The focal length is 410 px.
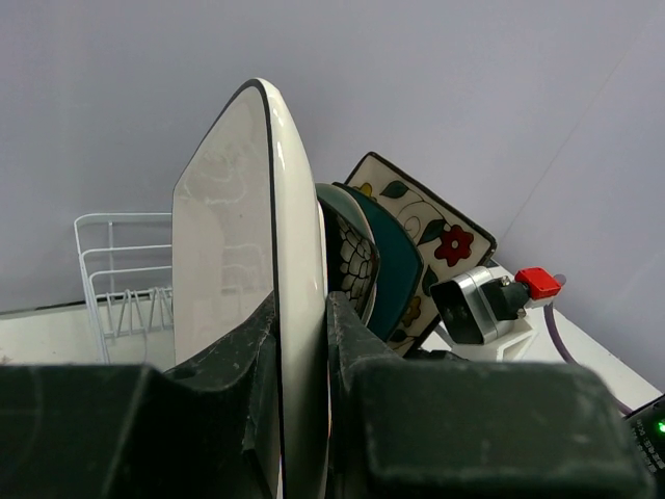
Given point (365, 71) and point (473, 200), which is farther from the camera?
point (473, 200)

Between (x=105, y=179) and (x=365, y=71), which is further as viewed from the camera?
(x=365, y=71)

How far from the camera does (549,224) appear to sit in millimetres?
817

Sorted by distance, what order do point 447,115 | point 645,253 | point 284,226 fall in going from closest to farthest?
point 284,226 < point 447,115 < point 645,253

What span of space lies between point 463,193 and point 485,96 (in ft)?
0.586

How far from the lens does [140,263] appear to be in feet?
1.552

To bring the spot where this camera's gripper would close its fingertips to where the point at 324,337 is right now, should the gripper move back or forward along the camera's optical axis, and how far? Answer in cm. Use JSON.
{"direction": "back", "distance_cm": 3.7}

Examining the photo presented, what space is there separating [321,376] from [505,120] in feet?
2.168

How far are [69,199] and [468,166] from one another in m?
0.572

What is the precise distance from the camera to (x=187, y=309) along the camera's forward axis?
0.255m

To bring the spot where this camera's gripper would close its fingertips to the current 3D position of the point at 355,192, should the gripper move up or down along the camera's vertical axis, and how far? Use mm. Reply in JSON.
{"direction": "up", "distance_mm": 83}

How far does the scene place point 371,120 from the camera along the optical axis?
20.43 inches

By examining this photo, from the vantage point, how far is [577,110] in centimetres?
73.0

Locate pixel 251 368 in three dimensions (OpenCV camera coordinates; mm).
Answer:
(-14, 22, 77)

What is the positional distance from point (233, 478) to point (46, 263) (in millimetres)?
441

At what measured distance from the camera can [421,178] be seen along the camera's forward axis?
63.6 cm

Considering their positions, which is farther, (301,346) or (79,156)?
(79,156)

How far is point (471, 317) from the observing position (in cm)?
23.0

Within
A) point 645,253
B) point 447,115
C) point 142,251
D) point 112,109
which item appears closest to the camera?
point 112,109

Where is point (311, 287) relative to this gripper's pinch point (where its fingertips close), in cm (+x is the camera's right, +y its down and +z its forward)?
(0.2, -0.8, -3.9)

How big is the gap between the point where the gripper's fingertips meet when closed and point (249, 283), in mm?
56

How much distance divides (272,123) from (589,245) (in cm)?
83.1

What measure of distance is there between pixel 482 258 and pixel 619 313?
0.539 meters

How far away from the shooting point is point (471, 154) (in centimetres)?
66.1

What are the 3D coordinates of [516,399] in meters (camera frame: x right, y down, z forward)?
(0.015, 0.012, 0.032)

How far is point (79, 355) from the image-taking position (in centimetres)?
38.3

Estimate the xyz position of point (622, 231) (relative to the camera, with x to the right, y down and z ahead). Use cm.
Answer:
(53.1, -4.0, 71.8)
